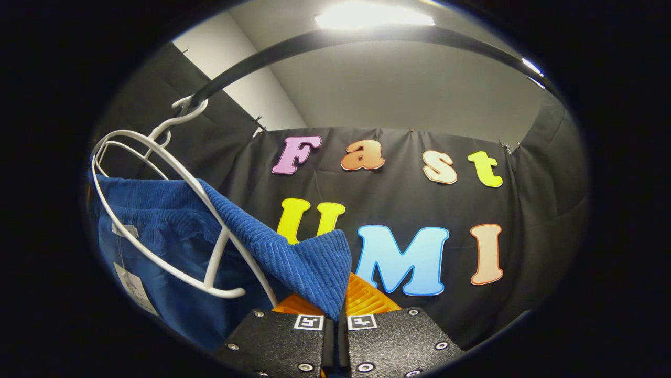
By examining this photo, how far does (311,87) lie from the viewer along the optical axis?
5.968 feet

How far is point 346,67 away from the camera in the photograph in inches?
55.04

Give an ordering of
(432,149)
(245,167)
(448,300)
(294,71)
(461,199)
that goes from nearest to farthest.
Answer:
(448,300) < (461,199) < (432,149) < (245,167) < (294,71)

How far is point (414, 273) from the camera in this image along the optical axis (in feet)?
1.540

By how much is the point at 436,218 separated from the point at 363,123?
2.097m

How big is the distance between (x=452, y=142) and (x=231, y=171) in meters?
1.528

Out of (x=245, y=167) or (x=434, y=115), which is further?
(x=434, y=115)

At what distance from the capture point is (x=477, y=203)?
1.759 ft

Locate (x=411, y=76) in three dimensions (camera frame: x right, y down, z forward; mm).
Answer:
(814, -1440, 1270)

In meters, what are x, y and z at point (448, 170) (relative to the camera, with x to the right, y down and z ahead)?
(0.545, -0.125, 0.683)

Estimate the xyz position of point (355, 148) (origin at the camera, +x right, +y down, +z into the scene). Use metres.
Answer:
(0.109, -0.294, 0.942)

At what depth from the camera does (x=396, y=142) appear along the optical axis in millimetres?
888

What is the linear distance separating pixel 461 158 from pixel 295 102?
2386 millimetres

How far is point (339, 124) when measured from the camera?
2.408 m

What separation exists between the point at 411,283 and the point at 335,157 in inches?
31.94

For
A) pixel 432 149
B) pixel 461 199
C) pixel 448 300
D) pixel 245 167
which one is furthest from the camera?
pixel 245 167

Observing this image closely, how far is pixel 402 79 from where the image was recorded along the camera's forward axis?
1.349m

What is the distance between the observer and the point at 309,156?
1.013 meters

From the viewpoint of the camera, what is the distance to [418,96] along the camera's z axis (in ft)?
4.896

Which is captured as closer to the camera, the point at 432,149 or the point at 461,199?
the point at 461,199

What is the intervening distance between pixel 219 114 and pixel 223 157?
48.0 centimetres

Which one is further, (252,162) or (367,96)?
(367,96)

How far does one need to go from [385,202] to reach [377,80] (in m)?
1.727
